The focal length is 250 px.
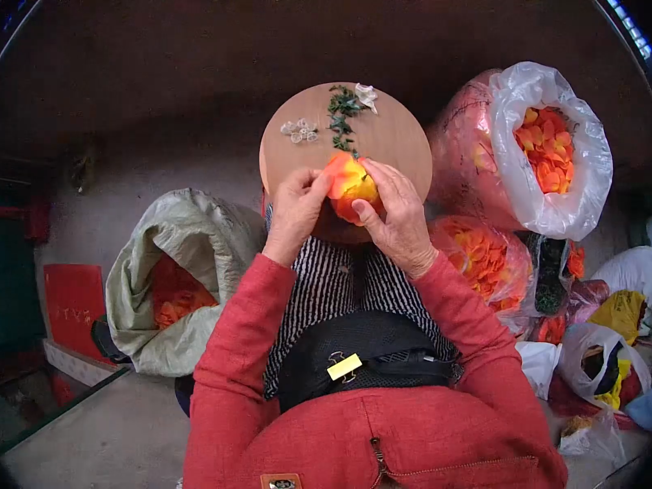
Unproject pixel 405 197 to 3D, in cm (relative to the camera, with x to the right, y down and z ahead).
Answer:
(9.3, -5.5, 28.0)

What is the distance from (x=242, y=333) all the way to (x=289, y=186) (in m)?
0.181

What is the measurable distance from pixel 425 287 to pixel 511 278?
1.383 ft

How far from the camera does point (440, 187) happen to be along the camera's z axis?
62.9 cm

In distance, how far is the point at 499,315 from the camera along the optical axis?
54.7 centimetres

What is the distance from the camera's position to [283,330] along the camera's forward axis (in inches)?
14.58

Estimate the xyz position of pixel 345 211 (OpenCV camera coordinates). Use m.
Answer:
(0.024, -0.041, 0.307)

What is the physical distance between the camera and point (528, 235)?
2.065 ft

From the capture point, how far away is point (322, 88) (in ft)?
1.237

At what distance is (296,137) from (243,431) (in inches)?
15.90

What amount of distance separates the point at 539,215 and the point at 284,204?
0.468m

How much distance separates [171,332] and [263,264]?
1.363ft

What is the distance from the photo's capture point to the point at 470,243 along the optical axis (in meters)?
0.604

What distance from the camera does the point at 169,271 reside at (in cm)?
56.0

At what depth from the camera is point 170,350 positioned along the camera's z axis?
454 mm

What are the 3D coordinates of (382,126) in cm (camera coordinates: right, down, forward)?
(9.6, -19.9, 38.4)

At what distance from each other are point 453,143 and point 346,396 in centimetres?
55.6

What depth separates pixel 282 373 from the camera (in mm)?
337
